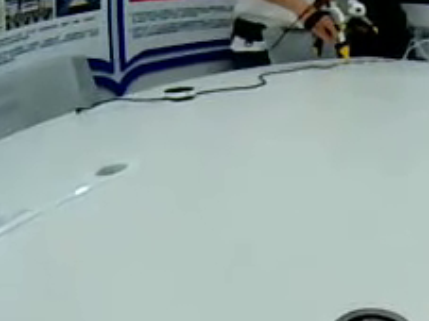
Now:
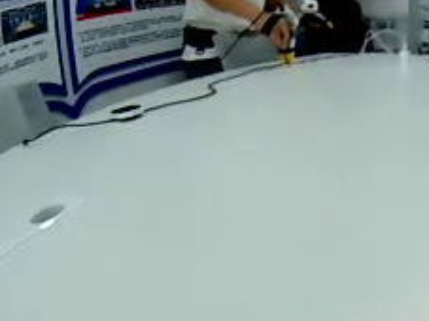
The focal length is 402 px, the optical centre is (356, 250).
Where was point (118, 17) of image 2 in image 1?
[169, 3]
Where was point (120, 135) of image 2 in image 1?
[176, 111]
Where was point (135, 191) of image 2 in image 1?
[194, 159]
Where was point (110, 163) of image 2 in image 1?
[168, 134]
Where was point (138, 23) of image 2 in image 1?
[189, 10]
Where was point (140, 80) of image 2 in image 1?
[186, 65]
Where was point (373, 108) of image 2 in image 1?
[409, 111]
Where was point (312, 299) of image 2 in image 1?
[346, 247]
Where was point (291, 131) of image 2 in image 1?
[335, 123]
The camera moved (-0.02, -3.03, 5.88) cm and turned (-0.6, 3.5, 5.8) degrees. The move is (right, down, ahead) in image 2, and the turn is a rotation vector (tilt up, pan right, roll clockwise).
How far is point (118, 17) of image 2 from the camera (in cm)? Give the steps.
In image 1: (169, 3)
Lens distortion: too large to triangulate
Estimated depth ≈ 170.6 cm
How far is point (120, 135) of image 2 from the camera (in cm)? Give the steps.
In image 1: (176, 111)
Lens distortion: too large to triangulate
Estimated depth ≈ 57.2 cm
